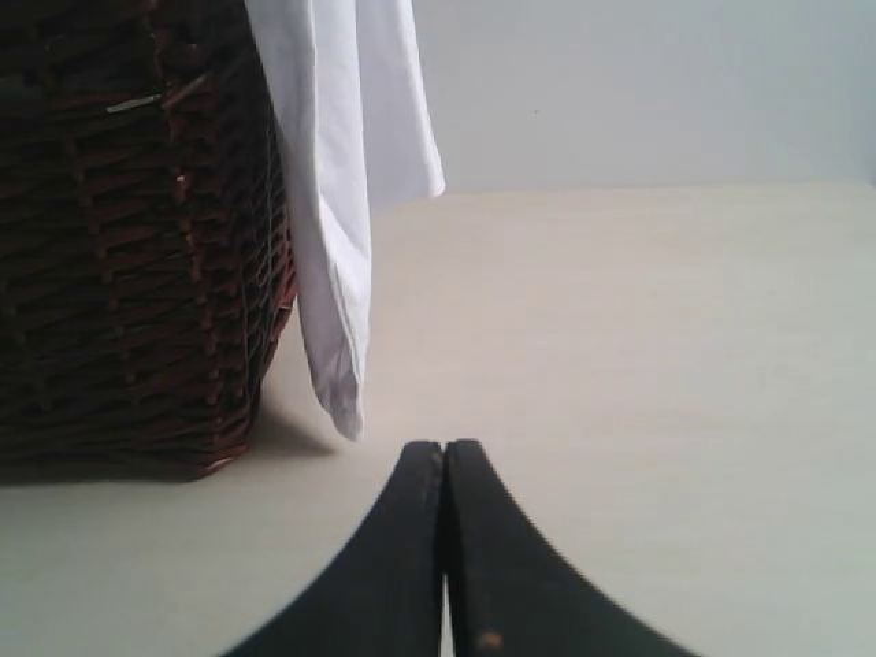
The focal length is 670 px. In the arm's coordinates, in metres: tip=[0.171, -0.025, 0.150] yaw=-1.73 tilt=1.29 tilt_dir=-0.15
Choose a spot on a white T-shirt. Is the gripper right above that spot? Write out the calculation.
White T-shirt: at (336, 232)
Spot straight below the gripper: below the image
Gap right in the image ≈ -0.047 m
Gap up in the image ≈ 0.192 m
Image right, in the arm's axes = (cos(yaw), sin(yaw)) = (cos(-1.73), sin(-1.73)) = (-0.159, -0.987)
Image up, in the arm's axes = (-sin(yaw), cos(yaw)) = (0.987, -0.159)
Move = gap right × image right + gap up × image up = -0.047 × (-0.159, -0.987) + 0.192 × (0.987, -0.159) = (0.197, 0.016) m
Goal = tip + move = (0.171, -0.025) + (0.197, 0.016) = (0.368, -0.009) m
Length of the move = √(0.197² + 0.016²) = 0.198 m
Lined up (within 0.02 m)? 0.198 ≥ 0.02, so no
